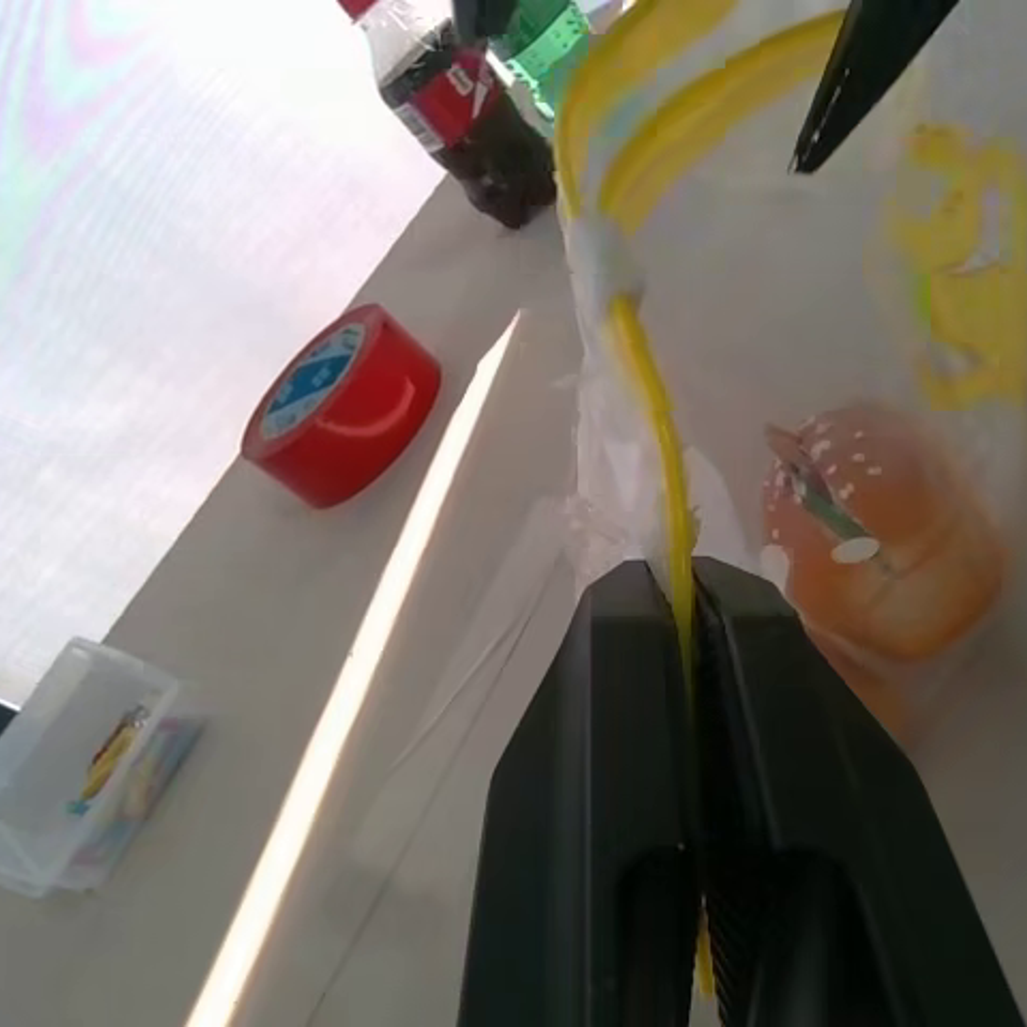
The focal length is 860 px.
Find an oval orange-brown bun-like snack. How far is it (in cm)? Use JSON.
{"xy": [880, 544], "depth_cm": 16.8}
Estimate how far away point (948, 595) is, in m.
0.170
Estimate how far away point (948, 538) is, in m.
0.169
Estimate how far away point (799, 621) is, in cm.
7.7
